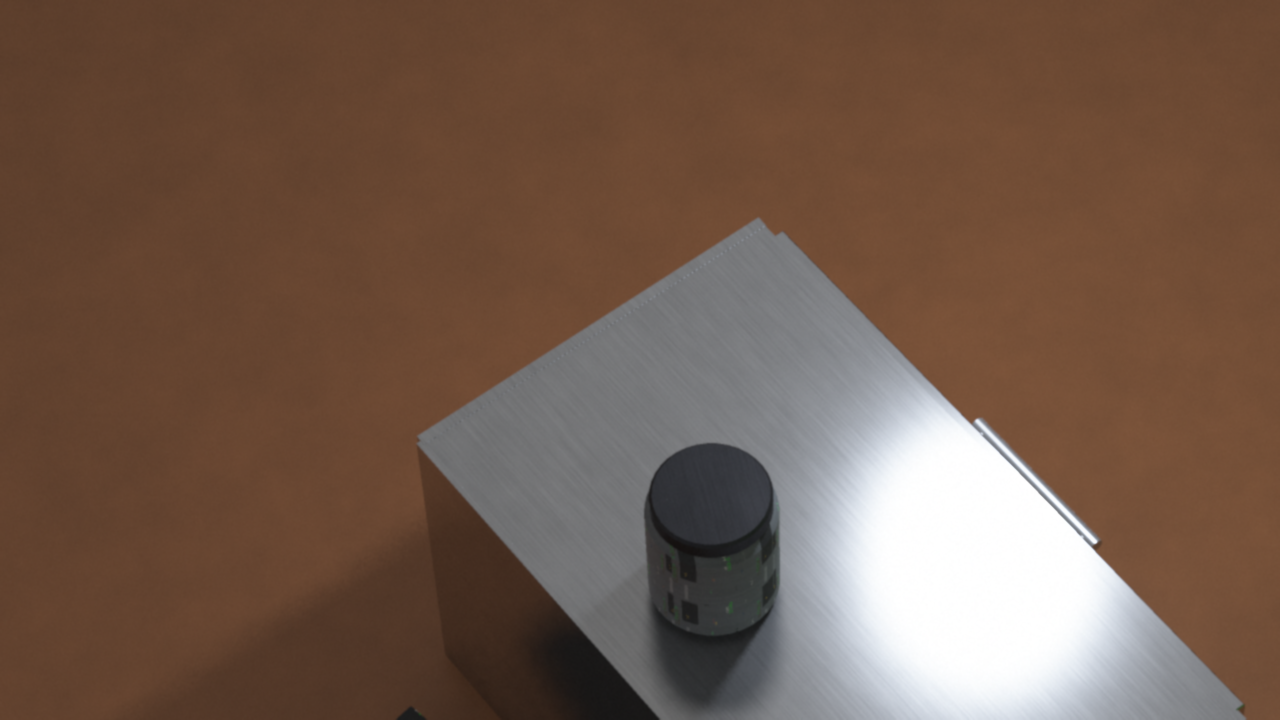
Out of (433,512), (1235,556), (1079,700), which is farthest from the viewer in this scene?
(1235,556)

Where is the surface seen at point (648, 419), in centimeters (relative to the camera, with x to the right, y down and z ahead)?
(0.6, 4.0, 300.4)

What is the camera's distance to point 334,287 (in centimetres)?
341.8

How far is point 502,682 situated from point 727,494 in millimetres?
370

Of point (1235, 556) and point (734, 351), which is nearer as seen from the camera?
point (734, 351)

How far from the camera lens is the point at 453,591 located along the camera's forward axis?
3121 mm

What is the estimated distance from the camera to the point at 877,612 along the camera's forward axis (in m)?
2.913

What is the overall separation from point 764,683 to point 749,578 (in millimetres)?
77

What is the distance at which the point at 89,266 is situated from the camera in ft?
11.277

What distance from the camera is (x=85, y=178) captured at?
137.20 inches

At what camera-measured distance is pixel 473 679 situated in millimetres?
3203

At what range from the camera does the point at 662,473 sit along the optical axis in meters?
2.848

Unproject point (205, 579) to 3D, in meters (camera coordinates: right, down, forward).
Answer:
(-0.320, 0.162, 3.274)

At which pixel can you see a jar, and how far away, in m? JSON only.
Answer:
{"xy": [712, 539], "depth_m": 2.819}

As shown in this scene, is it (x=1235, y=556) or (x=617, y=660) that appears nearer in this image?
(x=617, y=660)

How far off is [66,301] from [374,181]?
0.258 metres

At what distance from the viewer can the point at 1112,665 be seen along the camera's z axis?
2.885m

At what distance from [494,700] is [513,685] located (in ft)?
0.221
